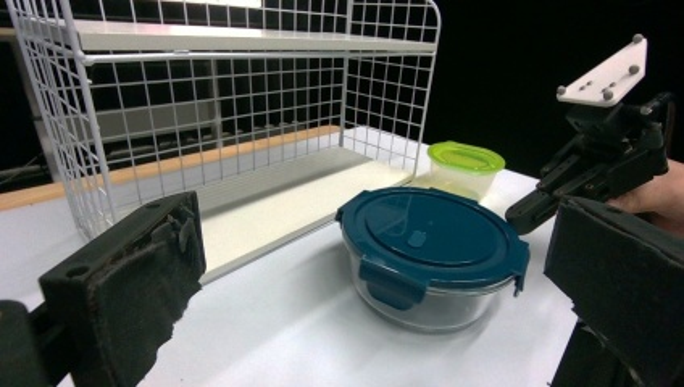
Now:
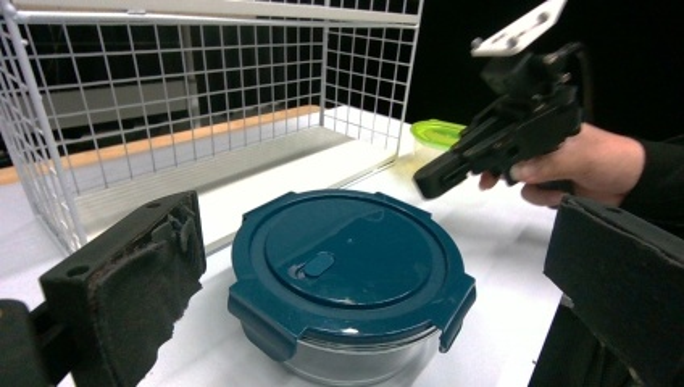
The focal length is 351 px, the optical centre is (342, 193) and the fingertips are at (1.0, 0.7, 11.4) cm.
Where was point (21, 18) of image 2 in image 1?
[88, 61]
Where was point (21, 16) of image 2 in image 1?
[89, 60]
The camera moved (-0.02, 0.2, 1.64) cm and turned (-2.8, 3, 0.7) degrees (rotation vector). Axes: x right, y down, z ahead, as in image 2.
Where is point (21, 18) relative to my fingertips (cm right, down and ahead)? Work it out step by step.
Same point in image 1: (88, 61)
Lens distortion: small, but the parallax is too slight for a reliable depth
Depth ~ 16.5 cm
Right of the camera = (x - centre x) * depth / focal length = (21 - 342) * 16.5 / 351 = -15.1 cm
Down from the camera = (y - centre y) * depth / focal length = (18 - 193) * 16.5 / 351 = -8.2 cm
From the fingertips = (right, down, depth) - fingertips = (-15.1, -8.2, 16.5) - (1.0, 0.7, 11.4) = (-16.1, -8.9, 5.1) cm
Between the fingers? no
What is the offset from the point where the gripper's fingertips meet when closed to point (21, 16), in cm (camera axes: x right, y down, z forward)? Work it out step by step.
Same point in image 1: (89, 60)
Lens distortion: small, but the parallax is too slight for a reliable depth
Depth ~ 16.5 cm
Right of the camera = (x - centre x) * depth / focal length = (21 - 342) * 16.5 / 351 = -15.1 cm
Down from the camera = (y - centre y) * depth / focal length = (16 - 193) * 16.5 / 351 = -8.3 cm
From the fingertips = (right, down, depth) - fingertips = (-15.1, -8.3, 16.5) - (1.0, 0.7, 11.4) = (-16.1, -9.0, 5.1) cm
Between the fingers? no
